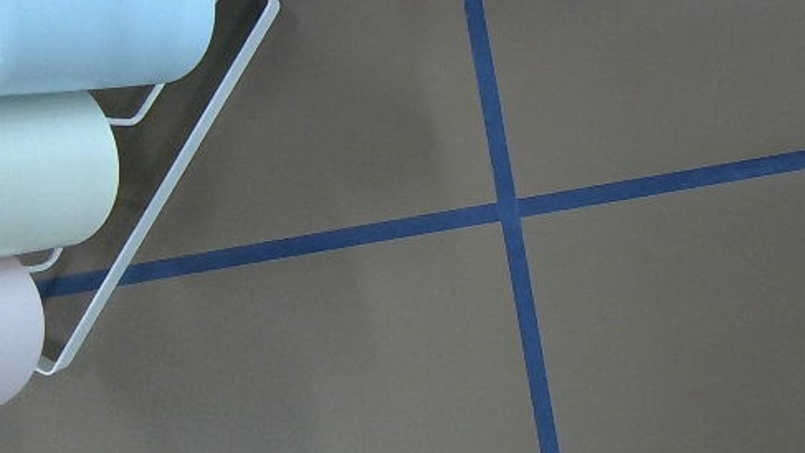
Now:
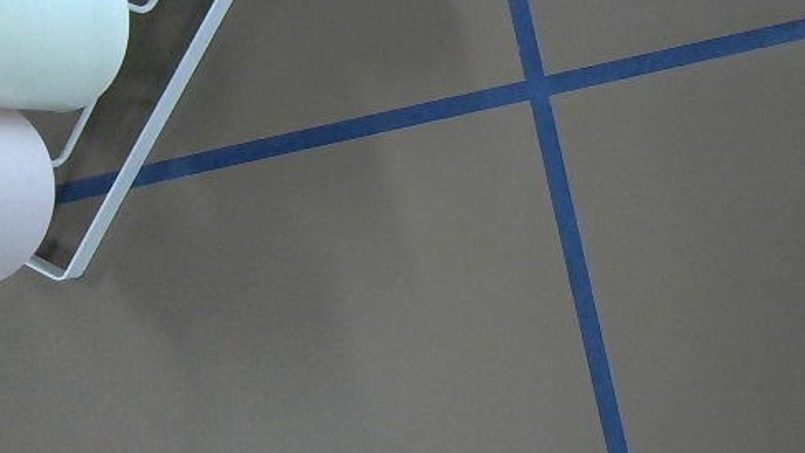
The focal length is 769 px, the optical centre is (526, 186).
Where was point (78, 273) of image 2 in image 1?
[65, 364]
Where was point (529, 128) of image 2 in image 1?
[499, 247]
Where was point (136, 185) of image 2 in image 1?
[122, 284]
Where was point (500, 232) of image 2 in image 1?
[466, 344]
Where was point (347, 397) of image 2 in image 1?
out of view
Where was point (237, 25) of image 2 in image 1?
[223, 135]
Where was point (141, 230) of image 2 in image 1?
[125, 326]
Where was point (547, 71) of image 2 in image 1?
[519, 195]
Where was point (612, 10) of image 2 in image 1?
[583, 140]
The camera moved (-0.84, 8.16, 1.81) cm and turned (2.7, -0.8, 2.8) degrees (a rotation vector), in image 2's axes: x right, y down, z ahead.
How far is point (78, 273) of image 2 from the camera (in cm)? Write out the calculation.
In image 1: (65, 364)
Lens distortion: small
Corrected for the turn = (65, 364) rotated by (-2.7, 0.8, -2.8) degrees = (84, 423)
Shift in y = 423 − 273 = 150 px
Pixels from centre = 423 − 186 = 237 px
Depth = (focal length × move down − pixels from centre × move ahead) / shift = (769 × 8.16 − 237 × 1.81) / 150 = (6275.04 − 428.97) / 150 = 5846.07 / 150 = 39.0 cm
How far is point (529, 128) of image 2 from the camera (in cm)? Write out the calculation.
In image 1: (499, 247)
Lens distortion: small
Corrected for the turn = (499, 247) rotated by (-2.7, 0.8, -2.8) degrees = (514, 285)
Shift in y = 285 − 128 = 157 px
Pixels from centre = 285 − 186 = 99 px
Depth = (focal length × move down − pixels from centre × move ahead) / shift = (769 × 8.16 − 99 × 1.81) / 157 = (6275.04 − 179.19) / 157 = 6095.85 / 157 = 38.8 cm
